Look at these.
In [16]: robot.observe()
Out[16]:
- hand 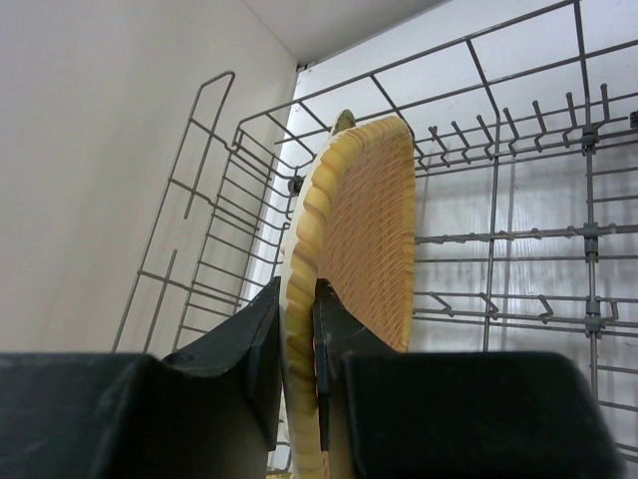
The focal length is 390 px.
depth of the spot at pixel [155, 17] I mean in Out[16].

That's 60 cm.

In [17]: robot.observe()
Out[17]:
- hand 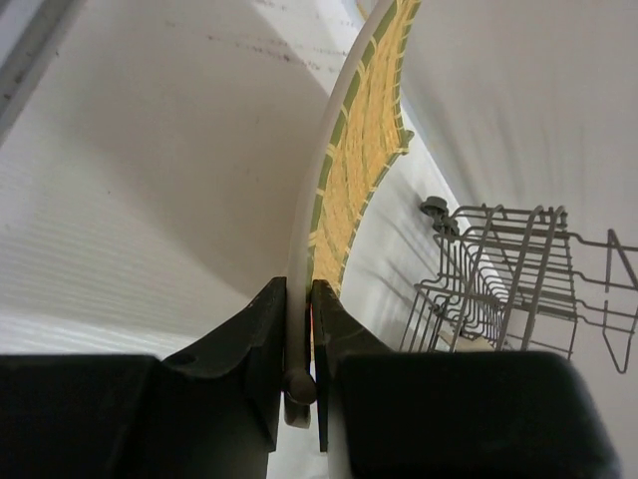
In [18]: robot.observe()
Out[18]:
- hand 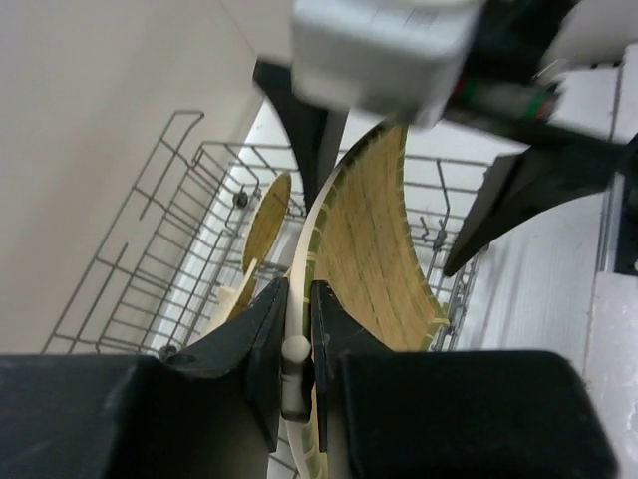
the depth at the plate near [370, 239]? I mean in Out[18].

It's about 24 cm away.

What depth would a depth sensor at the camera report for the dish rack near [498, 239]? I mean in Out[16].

Close to 44 cm.

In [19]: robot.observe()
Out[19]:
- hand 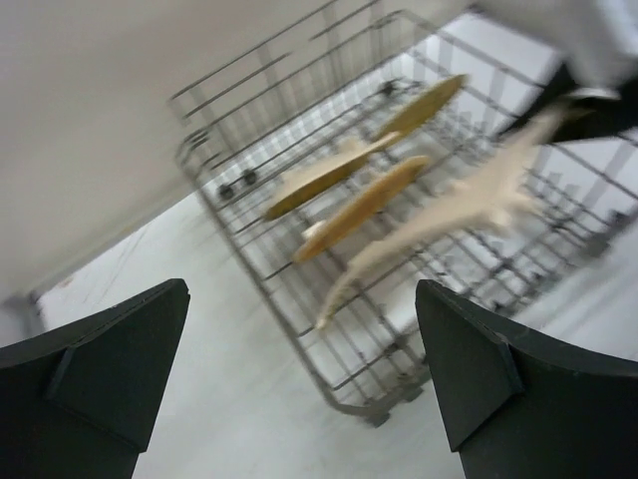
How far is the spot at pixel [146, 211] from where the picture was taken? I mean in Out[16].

Around 57 cm.

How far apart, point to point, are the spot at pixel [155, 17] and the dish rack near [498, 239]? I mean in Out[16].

Just about 60 cm.

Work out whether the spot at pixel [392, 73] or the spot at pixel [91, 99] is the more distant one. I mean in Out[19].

The spot at pixel [392, 73] is more distant.

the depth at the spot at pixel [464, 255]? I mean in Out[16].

Close to 46 cm.

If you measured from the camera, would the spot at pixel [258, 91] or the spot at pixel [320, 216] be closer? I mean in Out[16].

The spot at pixel [320, 216], I think.

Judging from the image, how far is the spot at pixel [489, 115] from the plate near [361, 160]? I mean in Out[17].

Straight line: 31 cm.

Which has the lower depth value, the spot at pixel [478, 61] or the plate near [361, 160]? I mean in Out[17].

The plate near [361, 160], by the look of it.

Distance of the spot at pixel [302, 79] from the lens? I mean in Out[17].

Somewhere near 30 cm.

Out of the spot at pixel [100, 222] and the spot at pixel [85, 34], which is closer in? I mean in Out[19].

The spot at pixel [85, 34] is nearer.

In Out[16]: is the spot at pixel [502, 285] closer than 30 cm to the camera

No.

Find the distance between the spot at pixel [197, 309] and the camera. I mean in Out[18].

The depth is 71 cm.

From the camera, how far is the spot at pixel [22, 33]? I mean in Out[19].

48 cm or so.

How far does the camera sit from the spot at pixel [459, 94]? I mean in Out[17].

43 cm or so.

